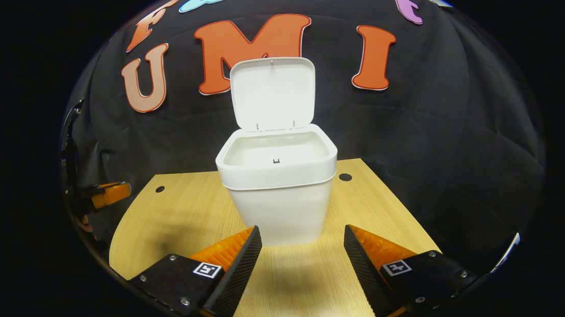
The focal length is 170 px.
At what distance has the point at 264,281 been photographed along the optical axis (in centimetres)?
27.6

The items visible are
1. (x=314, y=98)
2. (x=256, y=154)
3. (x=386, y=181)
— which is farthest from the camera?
(x=386, y=181)

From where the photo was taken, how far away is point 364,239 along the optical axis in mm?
102

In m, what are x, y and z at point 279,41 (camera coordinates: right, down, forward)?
(-0.020, -0.389, 0.363)

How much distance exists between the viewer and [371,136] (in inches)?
24.30

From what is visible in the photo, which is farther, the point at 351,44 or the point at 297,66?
the point at 351,44

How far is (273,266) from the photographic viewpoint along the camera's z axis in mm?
319

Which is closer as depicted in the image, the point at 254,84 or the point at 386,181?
the point at 254,84

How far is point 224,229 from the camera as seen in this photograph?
43.4 centimetres

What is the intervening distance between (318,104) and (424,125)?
18.39 inches

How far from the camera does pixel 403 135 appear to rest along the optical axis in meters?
0.563

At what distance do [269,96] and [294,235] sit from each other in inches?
14.48

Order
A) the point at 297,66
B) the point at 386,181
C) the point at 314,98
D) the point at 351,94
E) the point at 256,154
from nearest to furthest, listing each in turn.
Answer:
the point at 297,66, the point at 314,98, the point at 256,154, the point at 351,94, the point at 386,181

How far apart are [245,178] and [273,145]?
7.91 inches

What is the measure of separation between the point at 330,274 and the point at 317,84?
611 millimetres

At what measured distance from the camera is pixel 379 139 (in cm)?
62.7

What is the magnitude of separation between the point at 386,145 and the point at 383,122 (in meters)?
0.136

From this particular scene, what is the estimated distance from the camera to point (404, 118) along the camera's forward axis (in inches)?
20.81

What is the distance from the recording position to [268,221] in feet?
0.991

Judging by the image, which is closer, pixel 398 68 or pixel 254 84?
pixel 254 84

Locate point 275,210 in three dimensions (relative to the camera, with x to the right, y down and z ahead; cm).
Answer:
(-1.3, 10.6, 28.2)

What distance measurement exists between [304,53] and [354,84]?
209 mm

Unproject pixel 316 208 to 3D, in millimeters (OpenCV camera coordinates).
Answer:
(63, 107, 288)
